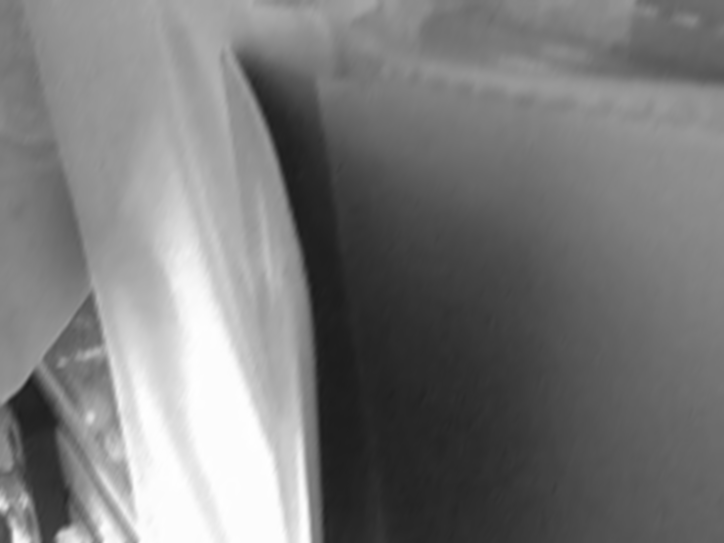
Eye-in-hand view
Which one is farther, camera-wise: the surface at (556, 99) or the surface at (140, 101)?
The surface at (140, 101)
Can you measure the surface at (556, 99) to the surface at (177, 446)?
8.9 cm
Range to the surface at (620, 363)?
6.5 cm
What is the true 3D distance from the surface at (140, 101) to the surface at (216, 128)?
1.5 cm
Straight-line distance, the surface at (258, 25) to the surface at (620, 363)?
4.4 cm
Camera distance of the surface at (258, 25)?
8.6 cm
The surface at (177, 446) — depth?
13.5 cm
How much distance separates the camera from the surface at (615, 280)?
6.3 cm
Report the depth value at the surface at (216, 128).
9.7 cm
